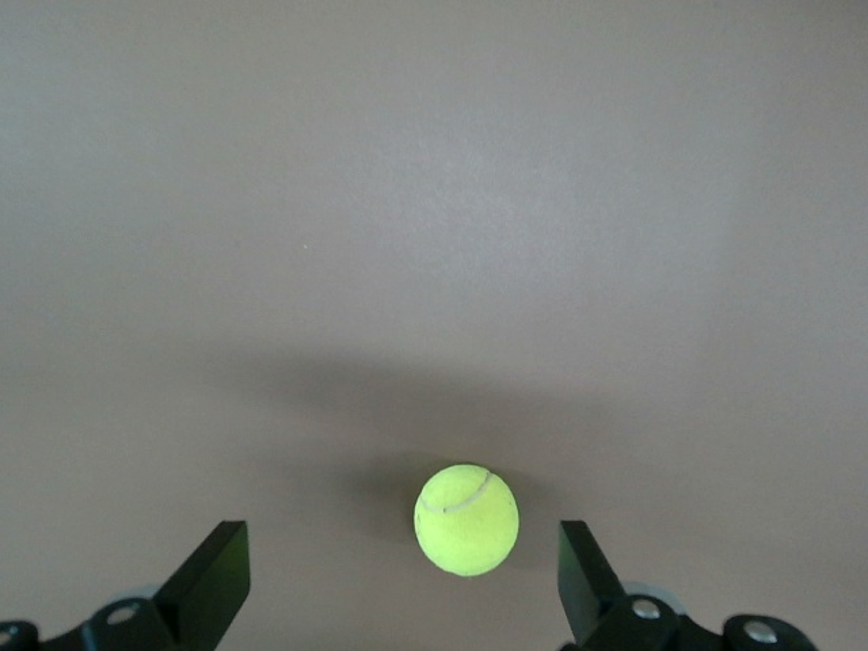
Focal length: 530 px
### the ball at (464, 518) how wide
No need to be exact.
67 mm

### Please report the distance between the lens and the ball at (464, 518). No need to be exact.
311 mm

